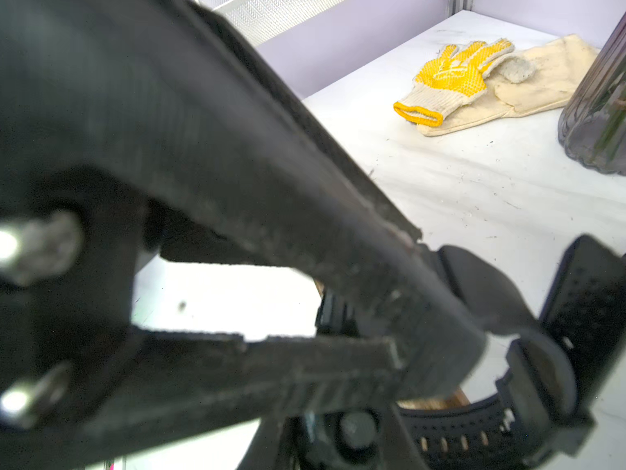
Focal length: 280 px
| the spot at 250,451 depth (millimeters) | 64 |
| sensor-to-spot at 389,89 distance (millimeters) | 446 |
| the spot at 318,68 ↔ the spot at 389,89 distance (millimeters) | 154 |
| closer: the spot at 606,96 or the spot at 487,28 | spot at 606,96 |
| depth to the spot at 347,33 (millimeters) | 501 |
| the spot at 529,92 distance from lens (millimeters) | 336 |
| the spot at 250,451 to the spot at 487,28 dist (millimeters) | 634 |
| the spot at 318,68 range from camera (millimeters) | 518 |
